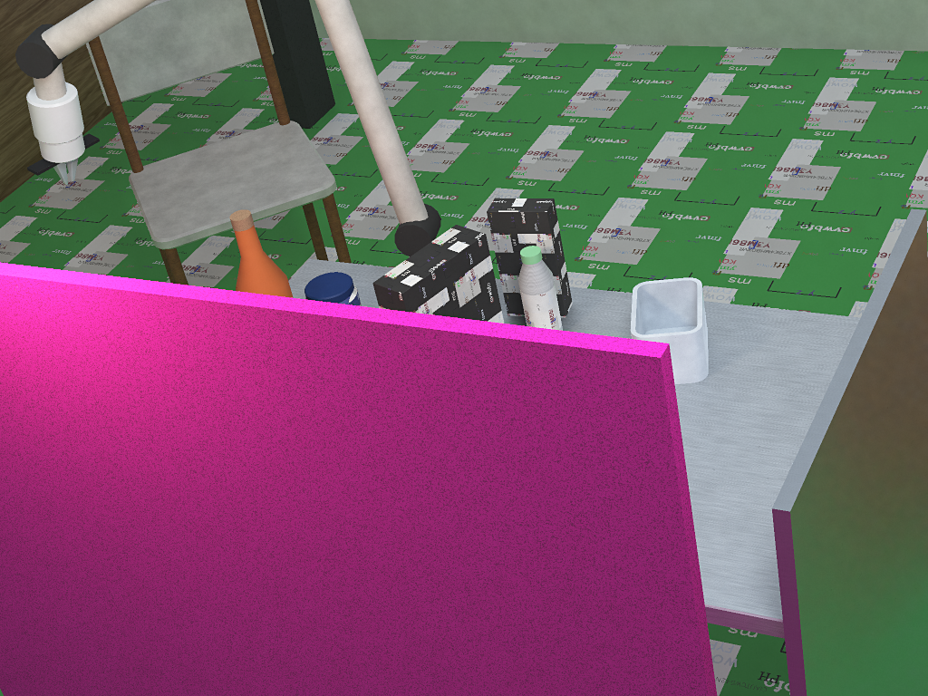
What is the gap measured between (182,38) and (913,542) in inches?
87.26

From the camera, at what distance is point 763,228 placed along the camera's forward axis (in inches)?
157.15

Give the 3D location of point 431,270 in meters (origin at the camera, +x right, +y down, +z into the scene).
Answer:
(-0.044, -0.106, 2.167)

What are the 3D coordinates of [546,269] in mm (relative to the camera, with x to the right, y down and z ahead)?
(119, -113, 2271)

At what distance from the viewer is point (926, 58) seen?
458.5 centimetres

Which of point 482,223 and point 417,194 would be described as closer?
point 417,194

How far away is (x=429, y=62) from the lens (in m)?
5.216

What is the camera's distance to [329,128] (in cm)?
494.3

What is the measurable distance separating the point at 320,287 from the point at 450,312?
0.814 feet

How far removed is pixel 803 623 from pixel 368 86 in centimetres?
96.7

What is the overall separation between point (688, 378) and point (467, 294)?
0.331 m

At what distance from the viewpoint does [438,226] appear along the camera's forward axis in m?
2.379

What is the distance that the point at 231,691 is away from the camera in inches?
73.52

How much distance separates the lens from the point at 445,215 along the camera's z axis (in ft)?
14.277

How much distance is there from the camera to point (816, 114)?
4.430 metres

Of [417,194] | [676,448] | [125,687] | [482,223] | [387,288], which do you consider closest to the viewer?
[676,448]

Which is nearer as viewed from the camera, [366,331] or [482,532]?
[366,331]
